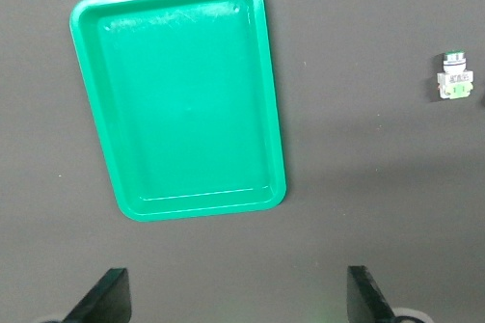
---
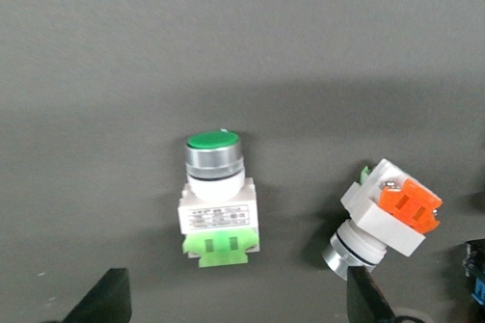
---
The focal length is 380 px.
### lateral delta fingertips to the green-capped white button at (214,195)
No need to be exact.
Roughly 13 millimetres left.

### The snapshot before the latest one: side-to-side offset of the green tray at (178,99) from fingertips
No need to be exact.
For the green tray at (178,99): 115 millimetres left.

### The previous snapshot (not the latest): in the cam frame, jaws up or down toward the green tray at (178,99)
It has to go up to point at the green tray at (178,99).

